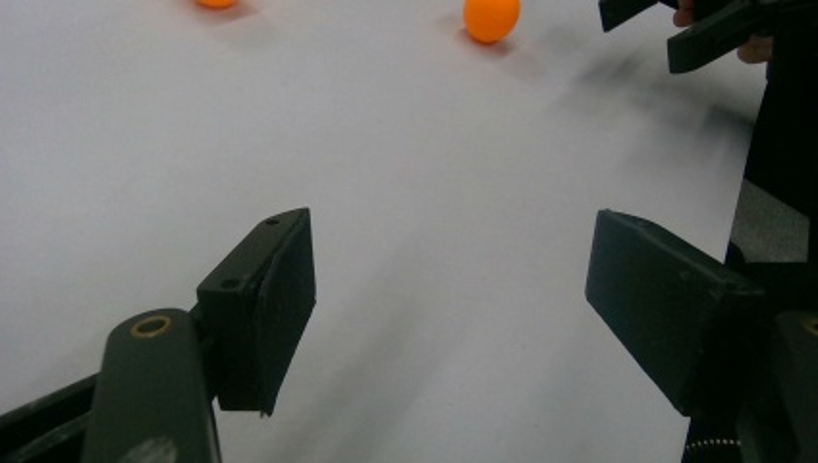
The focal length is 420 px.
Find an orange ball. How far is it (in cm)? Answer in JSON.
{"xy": [489, 26], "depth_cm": 28.9}
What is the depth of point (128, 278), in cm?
15.3
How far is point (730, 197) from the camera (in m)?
0.263
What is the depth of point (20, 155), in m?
0.174
